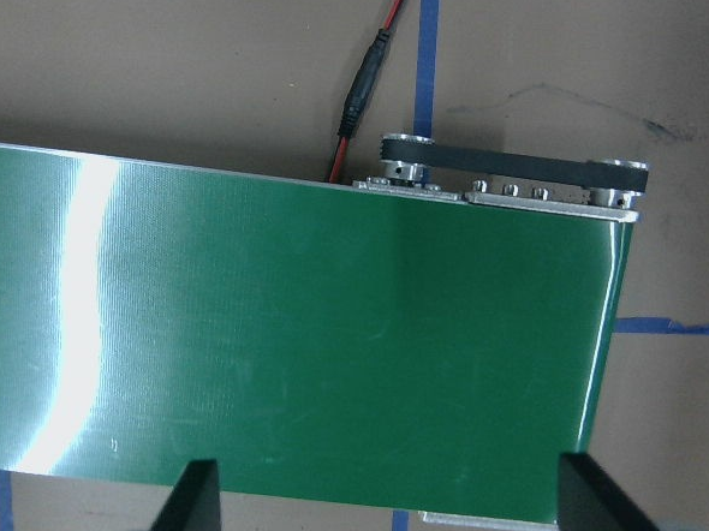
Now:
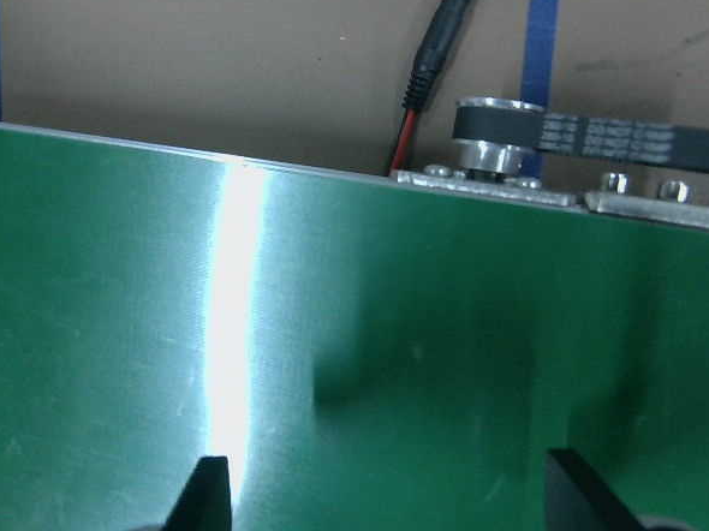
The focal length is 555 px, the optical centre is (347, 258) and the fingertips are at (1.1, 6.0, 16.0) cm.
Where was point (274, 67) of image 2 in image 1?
[239, 104]
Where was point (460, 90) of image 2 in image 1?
[374, 124]
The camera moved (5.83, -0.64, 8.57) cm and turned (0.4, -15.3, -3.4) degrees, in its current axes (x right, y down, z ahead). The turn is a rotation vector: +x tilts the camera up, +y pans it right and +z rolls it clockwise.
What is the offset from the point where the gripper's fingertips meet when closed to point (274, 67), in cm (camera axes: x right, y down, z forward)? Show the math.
Same point in image 1: (239, 104)
Lens distortion: small
Without the rotation = (239, 104) rotated by (-0.4, 15.3, 3.4) degrees = (398, 109)
Shift in x = 398 - 274 = 124 px
Pixels from centre = 398 - 347 = 51 px
Depth = (focal length * move right - pixels from centre * move ahead) / shift = (555 * 5.83 - 51 * 8.57) / 124 = (3235.65 - 437.07) / 124 = 2798.58 / 124 = 22.6 cm
Right of the camera = (x - centre x) * depth / focal length = (274 - 347) * 22.6 / 555 = -3.0 cm
Down from the camera = (y - centre y) * depth / focal length = (67 - 258) * 22.6 / 555 = -7.8 cm
Offset = (right, down, depth) - fingertips = (-3.0, -7.8, 22.6) - (1.1, 6.0, 16.0) = (-4.1, -13.8, 6.6) cm
Is that point where the fingertips would close? no
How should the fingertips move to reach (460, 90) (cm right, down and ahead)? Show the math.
Same point in image 1: (374, 124)
Lens distortion: small
Without the rotation = (374, 124) rotated by (-0.4, 15.3, 3.4) degrees = (536, 128)
Shift in x = 536 - 460 = 76 px
Pixels from centre = 536 - 347 = 189 px
Depth = (focal length * move right - pixels from centre * move ahead) / shift = (555 * 5.83 - 189 * 8.57) / 76 = (3235.65 - 1619.73) / 76 = 1615.92 / 76 = 21.3 cm
Right of the camera = (x - centre x) * depth / focal length = (460 - 347) * 21.3 / 555 = 4.3 cm
Down from the camera = (y - centre y) * depth / focal length = (90 - 258) * 21.3 / 555 = -6.4 cm
Offset = (right, down, depth) - fingertips = (4.3, -6.4, 21.3) - (1.1, 6.0, 16.0) = (3.2, -12.4, 5.3) cm
Is that point where the fingertips would close? no
